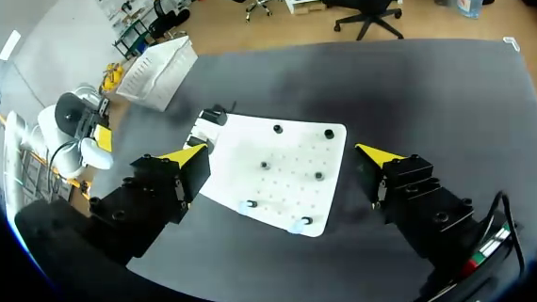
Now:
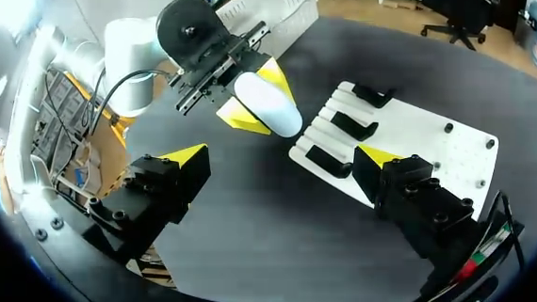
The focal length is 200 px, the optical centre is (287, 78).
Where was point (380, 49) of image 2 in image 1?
[233, 73]
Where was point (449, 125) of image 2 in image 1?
[277, 126]
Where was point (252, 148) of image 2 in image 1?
hidden
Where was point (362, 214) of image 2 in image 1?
[217, 211]
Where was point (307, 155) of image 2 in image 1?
hidden
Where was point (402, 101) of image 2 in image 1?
[243, 115]
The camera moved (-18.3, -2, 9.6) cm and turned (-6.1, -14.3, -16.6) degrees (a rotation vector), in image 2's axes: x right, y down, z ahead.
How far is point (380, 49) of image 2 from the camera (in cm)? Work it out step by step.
Same point in image 1: (233, 73)
Lens distortion: too large to triangulate
Estimated depth ≈ 37.2 cm
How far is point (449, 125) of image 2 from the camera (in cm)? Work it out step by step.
Same point in image 1: (277, 126)
Lens distortion: too large to triangulate
Estimated depth ≈ 20.2 cm
